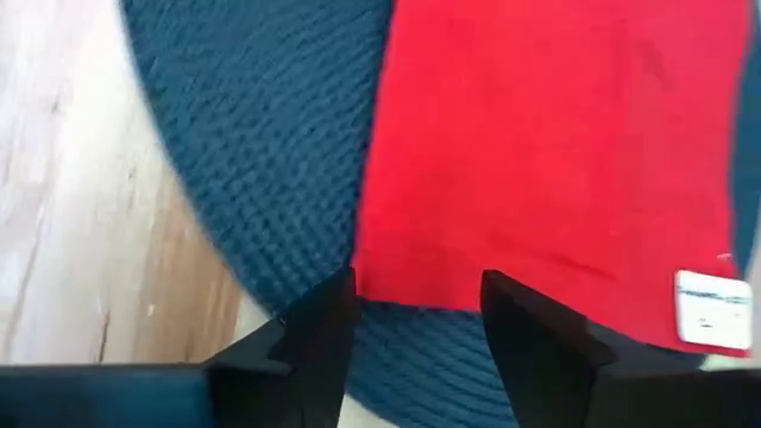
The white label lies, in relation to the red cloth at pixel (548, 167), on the right side of it in the image.
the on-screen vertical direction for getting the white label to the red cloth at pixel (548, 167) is up
